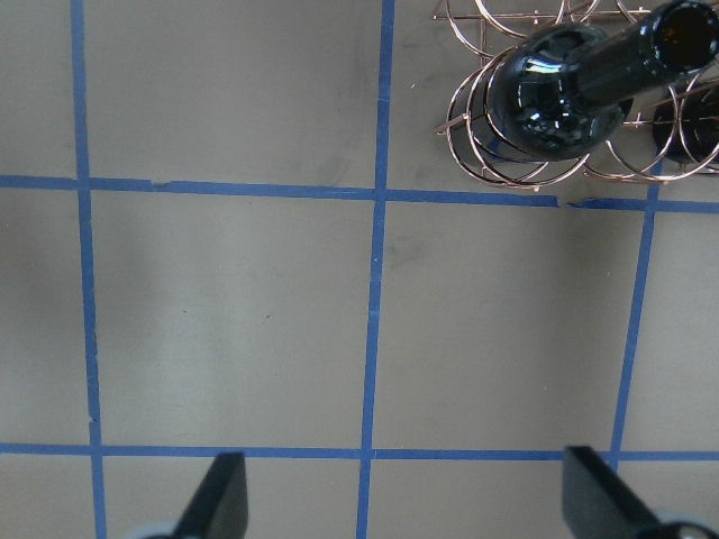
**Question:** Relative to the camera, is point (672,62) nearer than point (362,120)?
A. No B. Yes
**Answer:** B. Yes

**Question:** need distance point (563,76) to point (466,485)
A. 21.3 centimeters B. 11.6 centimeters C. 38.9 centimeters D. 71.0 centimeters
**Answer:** C. 38.9 centimeters

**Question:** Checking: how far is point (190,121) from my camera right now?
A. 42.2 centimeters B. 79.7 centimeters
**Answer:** A. 42.2 centimeters

